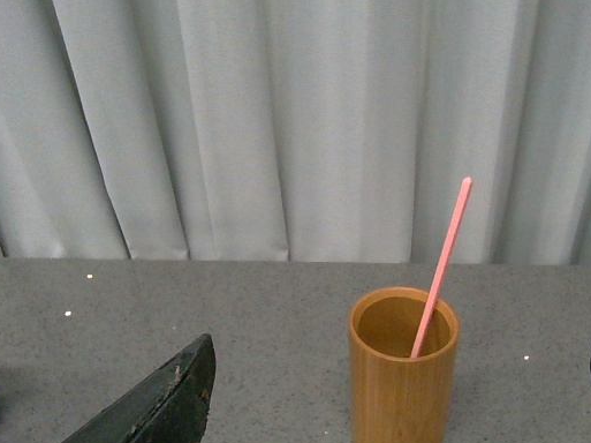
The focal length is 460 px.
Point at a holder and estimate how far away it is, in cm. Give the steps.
Location: (402, 382)
Endpoints: (351, 380), (452, 380)
Size in the image = 452 - 351 = 101 px
Real size ≈ 7.4 cm
Distance = focal length × real size / size in the image = 460 × 7.4 / 101 = 33.7 cm
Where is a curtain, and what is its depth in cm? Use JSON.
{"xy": [277, 99], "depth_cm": 55.2}
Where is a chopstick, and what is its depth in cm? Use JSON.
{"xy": [442, 265], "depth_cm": 34.8}
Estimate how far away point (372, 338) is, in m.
0.380
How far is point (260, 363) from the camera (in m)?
0.476
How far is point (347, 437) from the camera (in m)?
0.401
